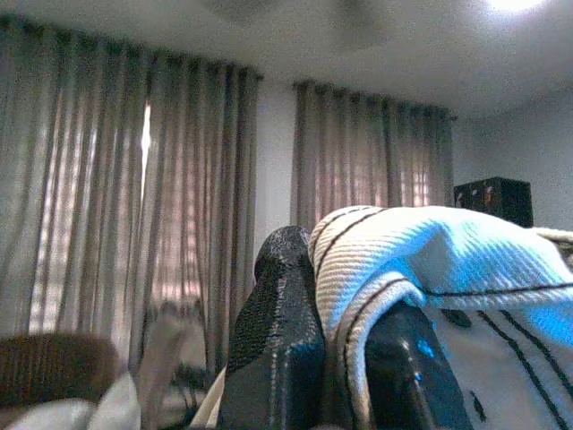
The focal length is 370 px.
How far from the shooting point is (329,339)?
6.2 centimetres

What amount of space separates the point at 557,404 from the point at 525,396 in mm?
11

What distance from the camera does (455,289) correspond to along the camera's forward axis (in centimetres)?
6.7

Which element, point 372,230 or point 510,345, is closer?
point 372,230

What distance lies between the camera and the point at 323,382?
0.199 feet

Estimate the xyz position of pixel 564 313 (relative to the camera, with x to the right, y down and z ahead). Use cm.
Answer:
(5.1, 1.8, 6.5)

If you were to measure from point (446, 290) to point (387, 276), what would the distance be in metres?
0.01

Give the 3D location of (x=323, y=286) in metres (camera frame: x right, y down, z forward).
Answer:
(0.006, 0.012, 0.065)

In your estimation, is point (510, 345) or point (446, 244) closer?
point (446, 244)

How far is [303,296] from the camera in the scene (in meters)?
0.07

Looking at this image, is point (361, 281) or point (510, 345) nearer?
point (361, 281)

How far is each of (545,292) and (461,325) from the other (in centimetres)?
2.0

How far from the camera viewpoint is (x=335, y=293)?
0.205 ft

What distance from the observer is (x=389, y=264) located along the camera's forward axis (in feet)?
0.21

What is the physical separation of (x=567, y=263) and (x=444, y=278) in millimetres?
24

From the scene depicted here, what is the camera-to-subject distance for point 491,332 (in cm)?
8.5

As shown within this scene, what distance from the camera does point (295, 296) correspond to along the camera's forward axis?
67 millimetres

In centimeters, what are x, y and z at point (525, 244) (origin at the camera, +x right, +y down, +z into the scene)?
(4.4, 0.5, 6.6)

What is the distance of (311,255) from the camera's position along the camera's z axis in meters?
0.07

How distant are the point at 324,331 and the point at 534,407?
73 millimetres

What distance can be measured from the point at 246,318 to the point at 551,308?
0.185 ft
